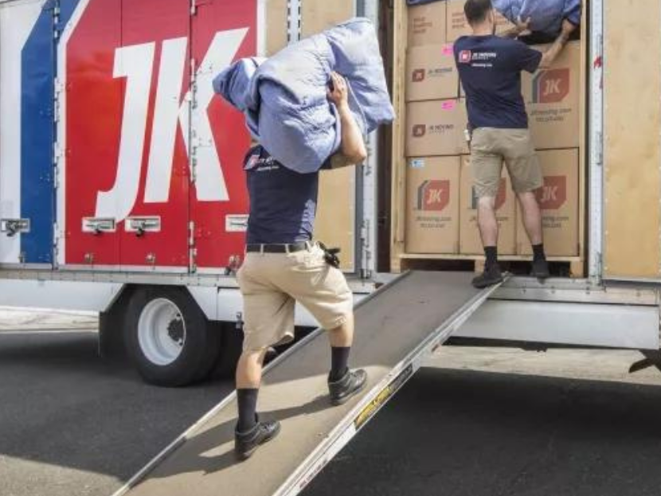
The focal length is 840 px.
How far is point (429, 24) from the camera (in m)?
5.91
